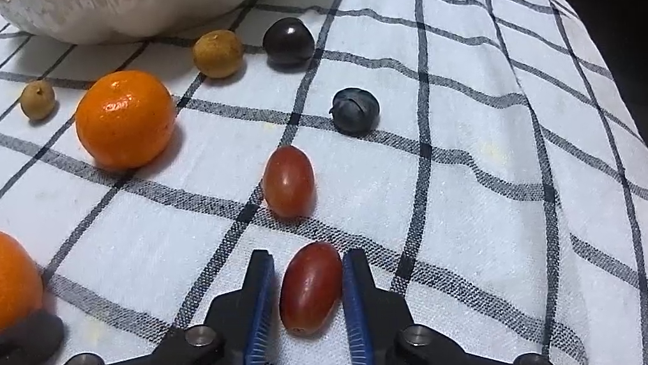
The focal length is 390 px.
Input: A robot reported the blueberry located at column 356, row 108 as the more distant object compared with the reddish fruit located at column 313, row 278. Was that report accurate?
Output: yes
Input: Suppose the left side of the image were blacked out. Would the tangerine located at column 126, row 116 be hidden?
Output: yes
Input: Which way, right or left in the image, would the dark cherry located at column 288, row 44 be shoved if the tangerine located at column 126, row 116 were pushed straight into it?
Output: right
Input: Scanned at equal distance, which of the blueberry or the tangerine located at column 126, row 116 would fill fewer pixels of a time-of-flight sensor's image?
Output: the blueberry
Input: If a slot were cut just big enough for the blueberry to pass through lying flat, could the tangerine located at column 126, row 116 also pass through it?
Output: no
